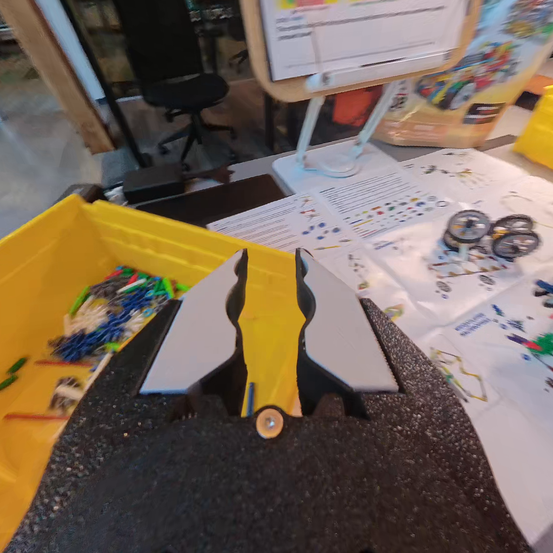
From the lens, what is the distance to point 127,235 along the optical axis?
0.27m

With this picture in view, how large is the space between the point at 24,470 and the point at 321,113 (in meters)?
2.78

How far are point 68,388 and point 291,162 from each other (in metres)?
0.48

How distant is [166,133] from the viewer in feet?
7.24

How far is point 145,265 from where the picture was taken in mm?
299

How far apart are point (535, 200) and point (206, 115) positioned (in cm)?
288.3

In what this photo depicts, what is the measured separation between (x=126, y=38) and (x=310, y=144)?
4.457 feet

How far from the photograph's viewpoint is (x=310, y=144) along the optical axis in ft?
6.43

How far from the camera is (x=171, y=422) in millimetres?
56

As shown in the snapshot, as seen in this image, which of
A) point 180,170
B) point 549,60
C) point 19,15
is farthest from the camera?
point 19,15

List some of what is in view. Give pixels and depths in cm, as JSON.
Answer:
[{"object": "kit box", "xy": [448, 119], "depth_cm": 45.0}, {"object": "yellow parts bin", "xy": [45, 254], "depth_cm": 24.1}]

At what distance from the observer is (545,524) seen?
0.17 meters

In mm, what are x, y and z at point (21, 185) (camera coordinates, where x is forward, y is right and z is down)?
(1744, -1915, -683)

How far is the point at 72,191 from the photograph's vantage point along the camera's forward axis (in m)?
0.34

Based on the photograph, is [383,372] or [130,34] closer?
[383,372]

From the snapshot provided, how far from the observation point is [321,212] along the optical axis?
378mm

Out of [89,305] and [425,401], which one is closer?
[425,401]

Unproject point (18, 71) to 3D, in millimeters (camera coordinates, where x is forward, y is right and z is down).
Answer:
(3653, -4065, -3226)
